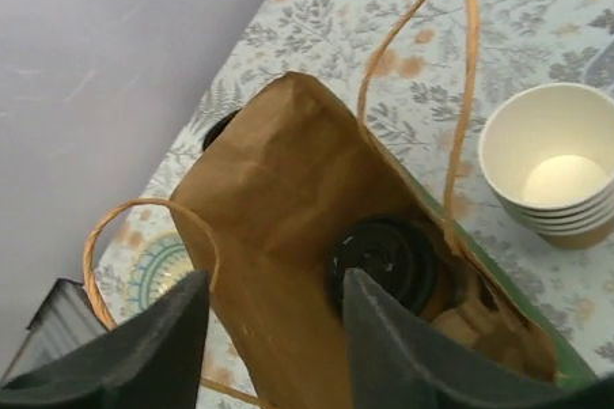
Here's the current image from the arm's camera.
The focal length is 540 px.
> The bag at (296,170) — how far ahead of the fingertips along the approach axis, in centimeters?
approximately 17.2 centimeters
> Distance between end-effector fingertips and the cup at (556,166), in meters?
approximately 0.259 meters
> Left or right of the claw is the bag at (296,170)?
right
